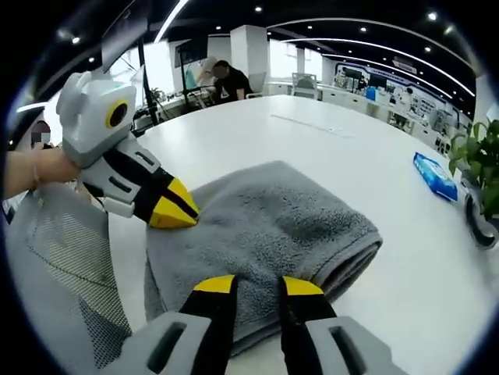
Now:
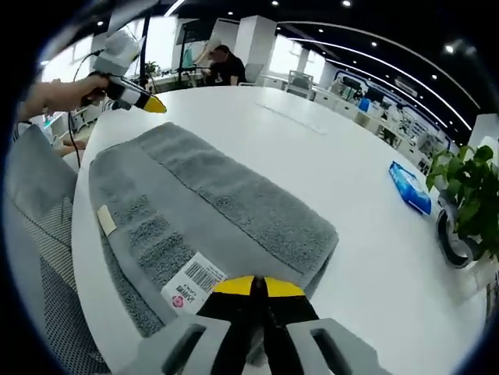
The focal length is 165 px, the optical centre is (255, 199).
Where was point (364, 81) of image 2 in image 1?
[364, 69]
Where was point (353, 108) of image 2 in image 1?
[362, 100]
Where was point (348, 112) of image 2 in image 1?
[357, 104]
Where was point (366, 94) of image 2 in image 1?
[369, 81]
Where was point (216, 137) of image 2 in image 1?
[241, 159]
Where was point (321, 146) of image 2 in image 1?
[345, 150]
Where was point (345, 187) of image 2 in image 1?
[377, 191]
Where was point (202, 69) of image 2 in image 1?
[207, 88]
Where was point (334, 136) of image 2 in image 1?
[353, 136]
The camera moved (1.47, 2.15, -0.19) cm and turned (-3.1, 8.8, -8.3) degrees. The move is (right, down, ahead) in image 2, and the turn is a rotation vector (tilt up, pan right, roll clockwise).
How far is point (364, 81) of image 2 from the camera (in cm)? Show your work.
In image 1: (364, 69)
Lens distortion: too large to triangulate
Depth ≈ 386.0 cm
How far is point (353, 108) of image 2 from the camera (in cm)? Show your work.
In image 1: (362, 100)
Lens distortion: too large to triangulate
Depth ≈ 195.6 cm
